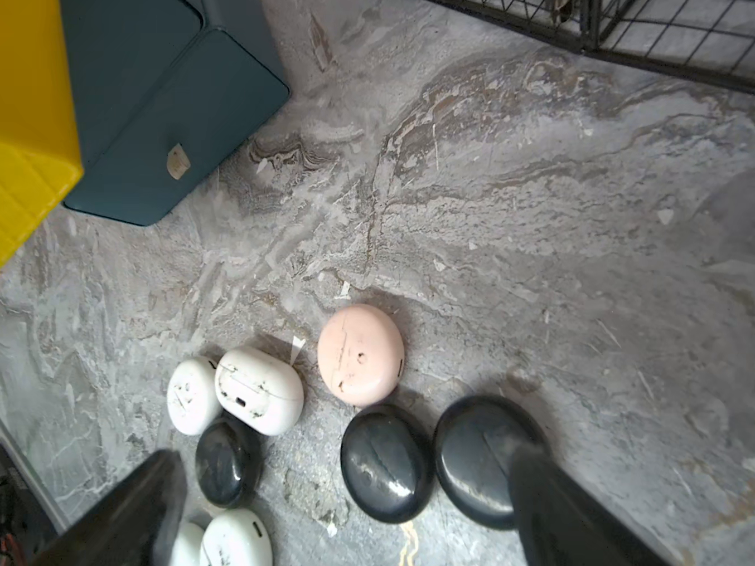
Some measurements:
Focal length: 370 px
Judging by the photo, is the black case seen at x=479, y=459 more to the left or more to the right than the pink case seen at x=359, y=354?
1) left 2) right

2

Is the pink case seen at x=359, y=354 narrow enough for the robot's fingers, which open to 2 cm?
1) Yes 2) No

2

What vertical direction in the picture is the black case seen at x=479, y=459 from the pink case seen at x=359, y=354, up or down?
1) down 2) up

1

